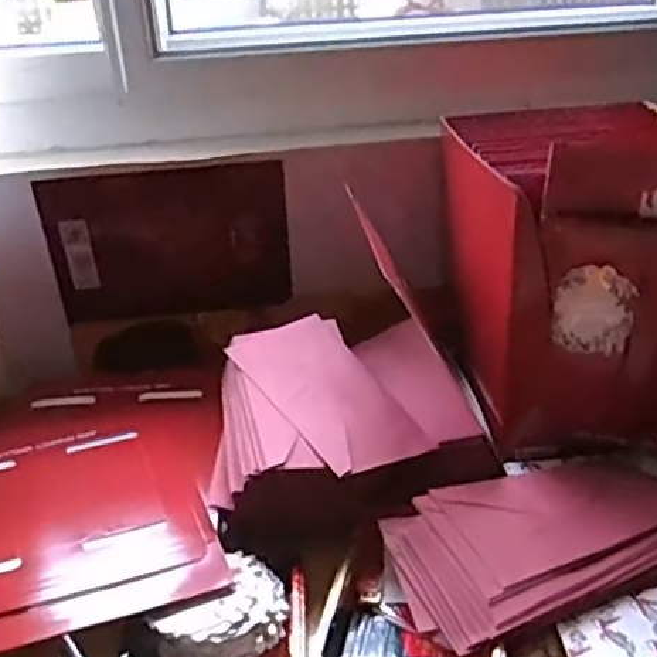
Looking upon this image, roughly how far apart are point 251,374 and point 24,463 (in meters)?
0.197

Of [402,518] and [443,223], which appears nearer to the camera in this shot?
[402,518]

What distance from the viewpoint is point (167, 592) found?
0.518 m

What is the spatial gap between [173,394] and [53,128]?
0.304 metres

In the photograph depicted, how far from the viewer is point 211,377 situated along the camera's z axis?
0.766 meters

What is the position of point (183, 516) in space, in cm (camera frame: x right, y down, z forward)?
(-10.4, 13.4, 58.4)

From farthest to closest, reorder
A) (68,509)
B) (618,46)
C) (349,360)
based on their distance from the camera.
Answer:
(618,46) > (349,360) > (68,509)

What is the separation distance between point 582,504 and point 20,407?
1.665ft

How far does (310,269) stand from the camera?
2.742ft

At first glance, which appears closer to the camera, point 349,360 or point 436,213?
point 349,360

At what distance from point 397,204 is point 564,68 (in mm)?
341

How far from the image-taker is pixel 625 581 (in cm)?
52.7

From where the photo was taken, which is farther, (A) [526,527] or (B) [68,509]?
(B) [68,509]

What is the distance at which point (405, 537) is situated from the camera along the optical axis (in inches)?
21.34

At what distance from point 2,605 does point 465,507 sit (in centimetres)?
30.5

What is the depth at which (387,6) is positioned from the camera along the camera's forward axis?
1.100 metres

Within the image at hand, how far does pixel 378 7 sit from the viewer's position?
43.99 inches

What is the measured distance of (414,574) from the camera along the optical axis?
0.521m

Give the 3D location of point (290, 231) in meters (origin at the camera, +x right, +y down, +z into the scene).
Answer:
(-0.038, -0.098, 0.812)

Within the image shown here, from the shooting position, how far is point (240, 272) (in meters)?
0.839

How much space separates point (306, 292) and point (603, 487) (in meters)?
0.369

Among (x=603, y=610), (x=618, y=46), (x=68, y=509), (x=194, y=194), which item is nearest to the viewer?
(x=603, y=610)

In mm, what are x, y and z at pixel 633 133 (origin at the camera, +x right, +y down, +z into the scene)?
(282, -180, 737)
